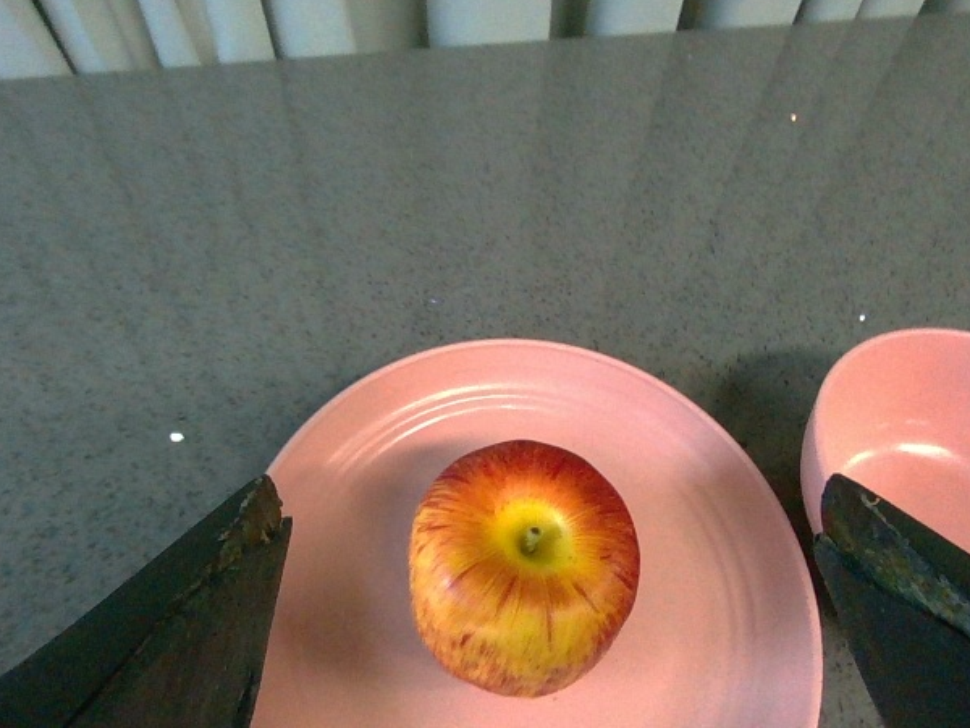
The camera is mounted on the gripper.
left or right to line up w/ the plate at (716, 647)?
Right
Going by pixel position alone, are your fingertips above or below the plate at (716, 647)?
Above
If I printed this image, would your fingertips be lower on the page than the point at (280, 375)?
Yes
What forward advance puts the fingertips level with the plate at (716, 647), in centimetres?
6.4 centimetres
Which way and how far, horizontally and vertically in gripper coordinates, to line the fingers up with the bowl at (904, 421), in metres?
Right 0.173 metres, then down 0.095 metres
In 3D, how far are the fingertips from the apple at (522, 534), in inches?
3.4 inches
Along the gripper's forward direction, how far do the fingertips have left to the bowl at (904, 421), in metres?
0.144 metres
